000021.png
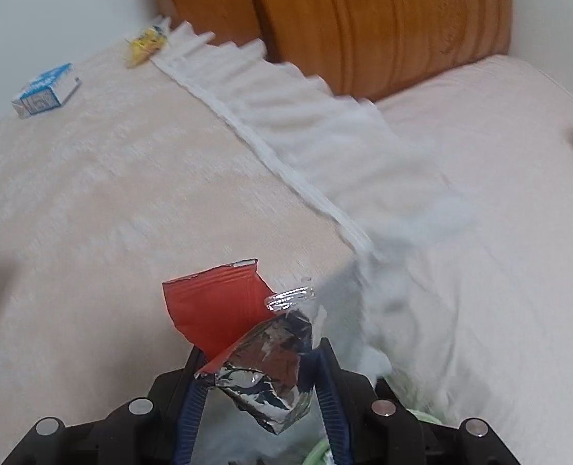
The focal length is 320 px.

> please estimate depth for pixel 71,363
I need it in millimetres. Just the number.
157
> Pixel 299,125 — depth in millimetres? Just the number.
239
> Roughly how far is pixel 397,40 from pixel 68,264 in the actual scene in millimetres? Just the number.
805
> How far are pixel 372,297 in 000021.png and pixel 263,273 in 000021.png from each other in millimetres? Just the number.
81
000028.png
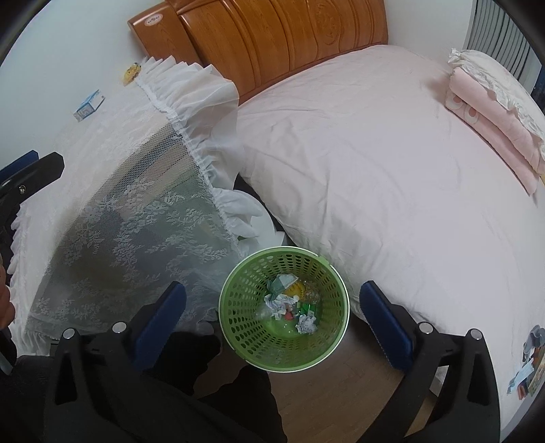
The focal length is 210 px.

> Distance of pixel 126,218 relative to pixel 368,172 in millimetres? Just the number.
550
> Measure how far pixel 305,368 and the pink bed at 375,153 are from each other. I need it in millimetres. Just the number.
571
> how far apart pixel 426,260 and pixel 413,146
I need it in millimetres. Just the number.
369
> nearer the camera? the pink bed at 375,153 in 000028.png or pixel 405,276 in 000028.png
pixel 405,276 in 000028.png
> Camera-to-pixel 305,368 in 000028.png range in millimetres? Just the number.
334
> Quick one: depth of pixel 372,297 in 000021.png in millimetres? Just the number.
212
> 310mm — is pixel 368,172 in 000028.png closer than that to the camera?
no
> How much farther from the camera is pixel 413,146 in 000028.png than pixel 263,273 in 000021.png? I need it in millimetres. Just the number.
340
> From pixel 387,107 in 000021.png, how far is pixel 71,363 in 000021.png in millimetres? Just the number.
828
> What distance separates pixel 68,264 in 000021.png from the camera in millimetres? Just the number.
199
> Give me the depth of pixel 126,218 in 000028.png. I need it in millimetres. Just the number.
260
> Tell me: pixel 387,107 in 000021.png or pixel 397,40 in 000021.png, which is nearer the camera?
pixel 397,40 in 000021.png
